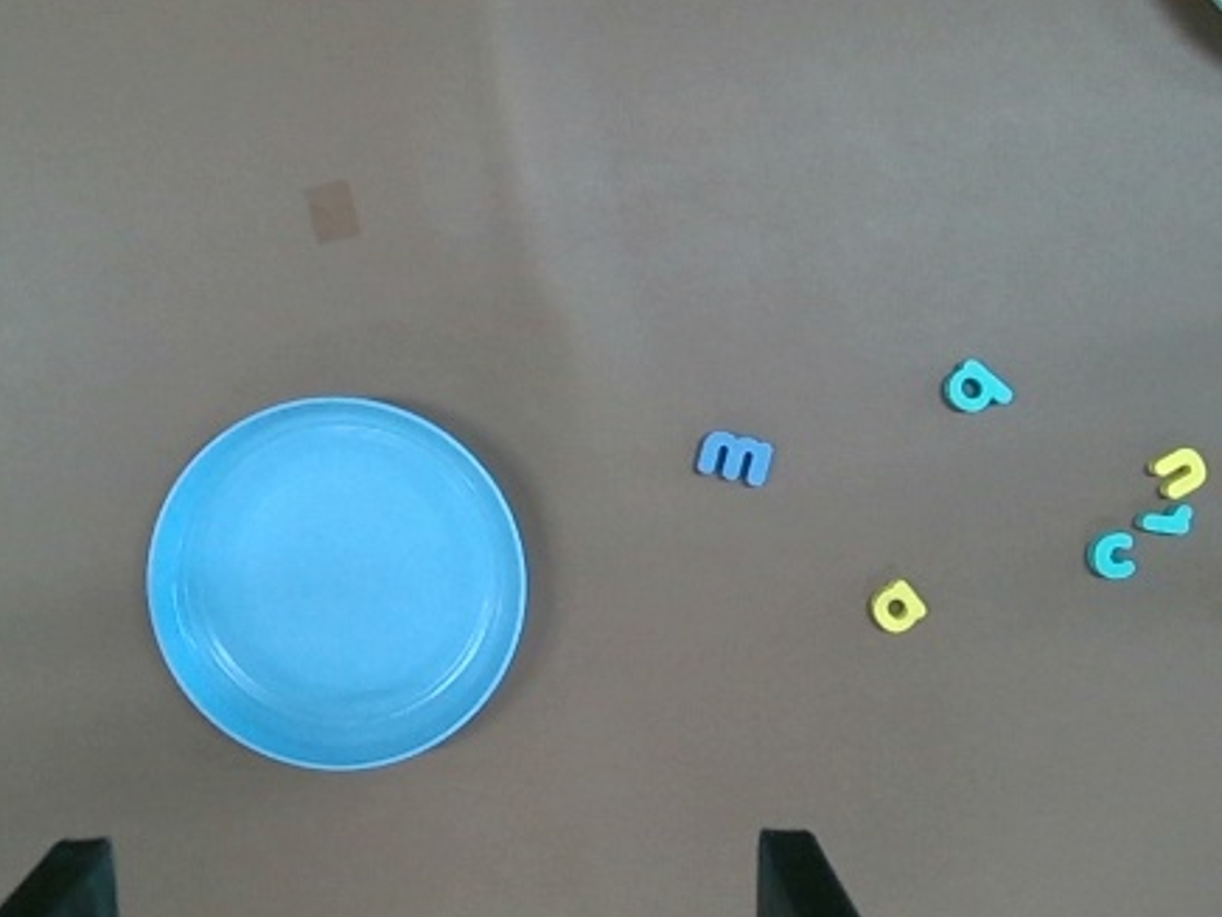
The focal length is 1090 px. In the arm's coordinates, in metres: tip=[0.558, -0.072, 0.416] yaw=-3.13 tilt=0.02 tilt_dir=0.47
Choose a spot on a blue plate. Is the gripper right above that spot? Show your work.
Blue plate: pixel (337, 565)
Spot straight below the gripper: (504, 484)
Offset right in the image ~ -0.090 m
Offset up in the image ~ -0.041 m
Image right, in the arm's axes = (cos(yaw), sin(yaw)) = (cos(-3.13), sin(-3.13)) = (-1.000, -0.012)
Image up, in the arm's axes = (-sin(yaw), cos(yaw)) = (0.012, -1.000)
Move = offset right * image right + offset up * image up = -0.090 * (-1.000, -0.012) + (-0.041) * (0.012, -1.000) = (0.090, 0.042) m
New position = tip + move = (0.558, -0.072) + (0.090, 0.042) = (0.648, -0.030) m
Distance to move = sqrt(0.090**2 + 0.042**2) = 0.099 m
Lined up (within 0.02 m)? 0.099 >= 0.02, so no
